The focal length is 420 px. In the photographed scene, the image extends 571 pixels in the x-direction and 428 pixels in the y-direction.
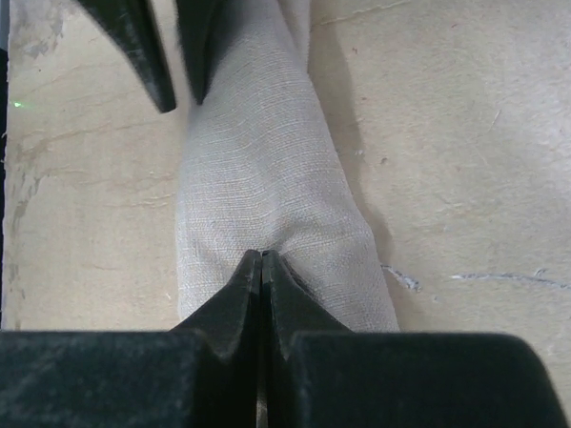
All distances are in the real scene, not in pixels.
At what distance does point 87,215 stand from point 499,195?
0.198 m

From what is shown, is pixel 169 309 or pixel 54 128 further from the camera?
pixel 54 128

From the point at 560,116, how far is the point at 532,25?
3.2 cm

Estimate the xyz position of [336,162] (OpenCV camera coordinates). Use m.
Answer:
(0.018, -0.019, 0.152)

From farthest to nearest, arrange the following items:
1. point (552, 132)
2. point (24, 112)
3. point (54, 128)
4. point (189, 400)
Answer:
1. point (24, 112)
2. point (54, 128)
3. point (552, 132)
4. point (189, 400)

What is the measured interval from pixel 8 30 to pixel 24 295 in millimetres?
228

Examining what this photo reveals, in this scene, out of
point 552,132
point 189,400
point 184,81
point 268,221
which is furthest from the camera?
point 184,81

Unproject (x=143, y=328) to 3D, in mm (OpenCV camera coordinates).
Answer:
(-66, 53, 187)

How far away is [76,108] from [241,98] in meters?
0.141

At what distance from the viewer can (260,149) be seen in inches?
6.20

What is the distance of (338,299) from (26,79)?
0.924 feet

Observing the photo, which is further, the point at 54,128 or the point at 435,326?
the point at 54,128

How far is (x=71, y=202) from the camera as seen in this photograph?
0.232 m

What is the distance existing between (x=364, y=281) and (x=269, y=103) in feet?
0.245

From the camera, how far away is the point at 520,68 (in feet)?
0.435

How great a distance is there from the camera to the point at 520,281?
0.399ft

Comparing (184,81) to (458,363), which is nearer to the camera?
(458,363)

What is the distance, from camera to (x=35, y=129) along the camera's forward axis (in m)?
0.267

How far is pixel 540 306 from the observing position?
118 mm

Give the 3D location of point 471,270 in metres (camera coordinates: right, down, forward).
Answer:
(0.056, 0.017, 0.128)

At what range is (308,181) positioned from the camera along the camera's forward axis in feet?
0.487

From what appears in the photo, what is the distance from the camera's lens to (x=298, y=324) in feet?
0.268

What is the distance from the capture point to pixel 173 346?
33 millimetres
